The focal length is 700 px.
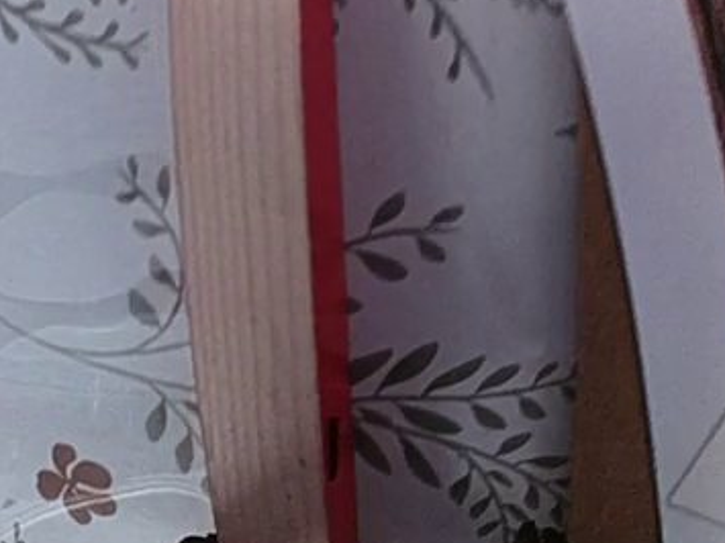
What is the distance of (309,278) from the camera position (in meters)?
0.080

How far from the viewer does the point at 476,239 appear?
0.310 ft

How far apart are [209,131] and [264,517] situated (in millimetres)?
50

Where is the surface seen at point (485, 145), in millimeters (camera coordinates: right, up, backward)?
(16, 17, -92)

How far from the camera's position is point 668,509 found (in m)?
0.094

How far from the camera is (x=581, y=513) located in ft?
0.315

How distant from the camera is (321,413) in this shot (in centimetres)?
8.3

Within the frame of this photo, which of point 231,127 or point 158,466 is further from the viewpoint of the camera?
point 158,466

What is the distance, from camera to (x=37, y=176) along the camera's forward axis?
0.104 metres

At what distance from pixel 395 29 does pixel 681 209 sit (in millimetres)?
45

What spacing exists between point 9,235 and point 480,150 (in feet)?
0.255

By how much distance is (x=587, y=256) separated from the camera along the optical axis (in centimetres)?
8.9

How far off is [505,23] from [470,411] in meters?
0.055

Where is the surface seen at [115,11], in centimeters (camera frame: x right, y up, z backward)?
(-3.8, 3.9, -9.6)

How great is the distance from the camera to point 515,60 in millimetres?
88

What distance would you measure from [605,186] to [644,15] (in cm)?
2.3

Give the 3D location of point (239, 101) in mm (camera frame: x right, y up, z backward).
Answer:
(-14, 20, -79)

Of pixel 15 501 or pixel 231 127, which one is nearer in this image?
pixel 231 127

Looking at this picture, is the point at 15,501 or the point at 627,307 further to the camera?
the point at 15,501

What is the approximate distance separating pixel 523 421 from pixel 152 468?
6.1 cm

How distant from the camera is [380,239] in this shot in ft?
0.317
